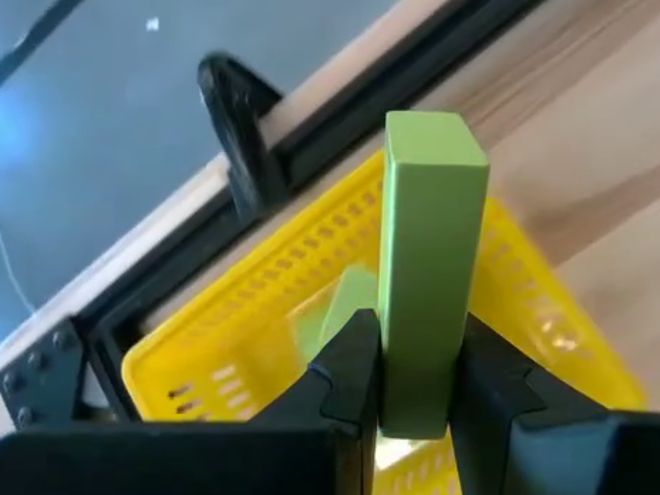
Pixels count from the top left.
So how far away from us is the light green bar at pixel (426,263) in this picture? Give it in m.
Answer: 0.075 meters
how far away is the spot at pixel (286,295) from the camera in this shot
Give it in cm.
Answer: 20.8 centimeters
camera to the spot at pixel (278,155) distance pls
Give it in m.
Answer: 0.214 meters
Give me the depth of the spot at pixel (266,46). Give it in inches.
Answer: 50.5 inches
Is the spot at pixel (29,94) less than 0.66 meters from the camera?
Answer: no
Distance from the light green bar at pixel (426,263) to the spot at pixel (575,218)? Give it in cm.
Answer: 13.9 centimeters
